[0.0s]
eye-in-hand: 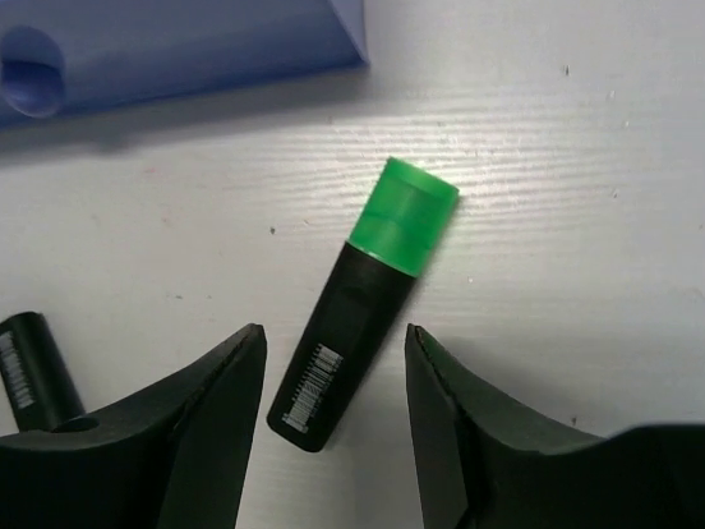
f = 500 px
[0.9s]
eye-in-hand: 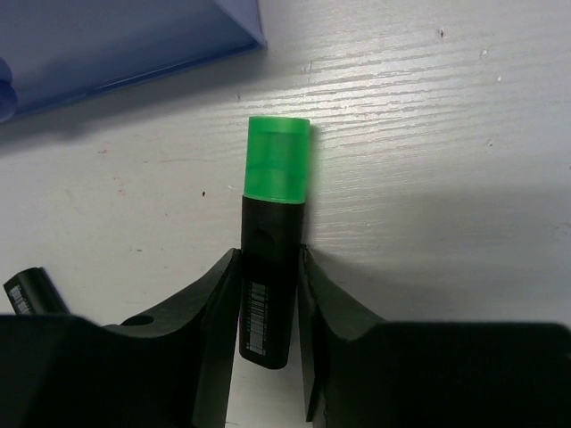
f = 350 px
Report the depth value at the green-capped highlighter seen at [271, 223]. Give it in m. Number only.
0.13
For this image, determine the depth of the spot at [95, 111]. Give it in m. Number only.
0.17
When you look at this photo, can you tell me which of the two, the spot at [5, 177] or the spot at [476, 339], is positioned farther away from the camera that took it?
spot at [5, 177]
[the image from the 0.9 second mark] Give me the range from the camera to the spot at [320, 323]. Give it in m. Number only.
0.08
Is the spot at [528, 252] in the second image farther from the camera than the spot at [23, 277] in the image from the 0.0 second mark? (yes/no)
No.
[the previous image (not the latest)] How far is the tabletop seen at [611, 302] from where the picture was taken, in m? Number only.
0.16
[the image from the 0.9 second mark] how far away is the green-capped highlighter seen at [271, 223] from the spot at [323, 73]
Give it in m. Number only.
0.06
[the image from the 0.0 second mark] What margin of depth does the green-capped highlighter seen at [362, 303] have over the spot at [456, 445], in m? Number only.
0.09
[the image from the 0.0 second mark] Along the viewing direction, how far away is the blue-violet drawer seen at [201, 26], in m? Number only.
0.15
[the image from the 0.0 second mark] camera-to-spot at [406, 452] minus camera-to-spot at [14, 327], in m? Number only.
-0.03
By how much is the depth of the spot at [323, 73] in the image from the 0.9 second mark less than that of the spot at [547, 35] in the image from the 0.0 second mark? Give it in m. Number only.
0.03
